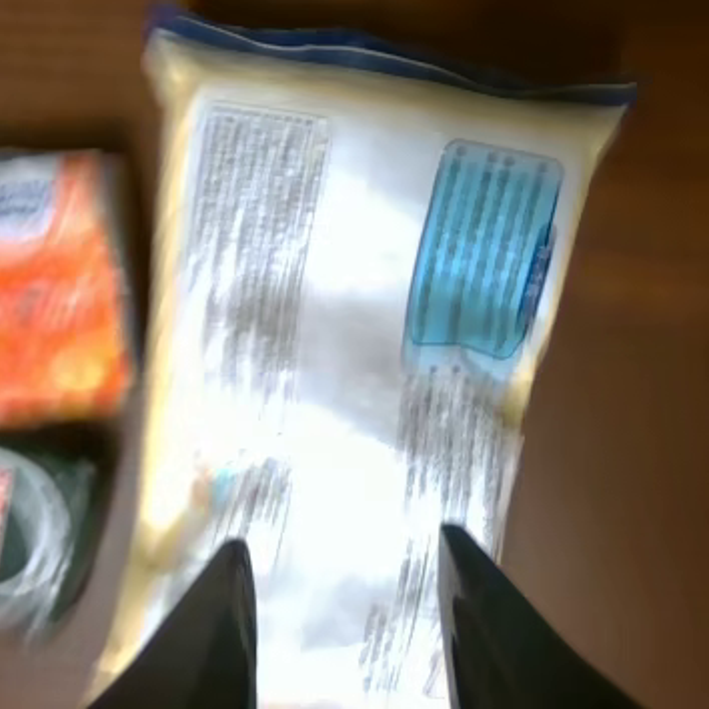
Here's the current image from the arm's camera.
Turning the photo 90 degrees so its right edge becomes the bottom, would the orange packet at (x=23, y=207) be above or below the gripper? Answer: above
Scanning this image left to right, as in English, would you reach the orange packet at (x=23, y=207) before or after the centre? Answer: before
